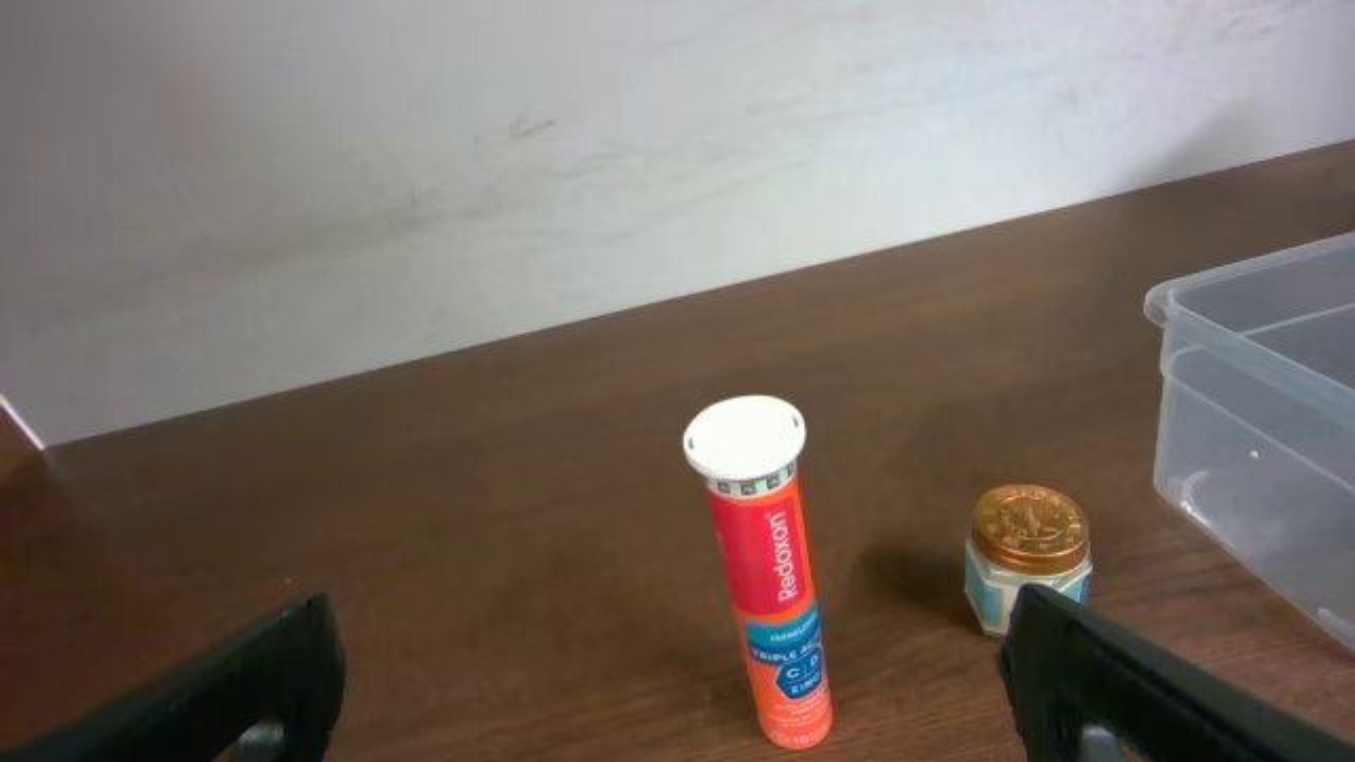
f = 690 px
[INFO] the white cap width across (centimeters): 3.2
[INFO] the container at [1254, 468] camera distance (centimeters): 25.3
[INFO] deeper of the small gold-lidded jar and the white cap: small gold-lidded jar
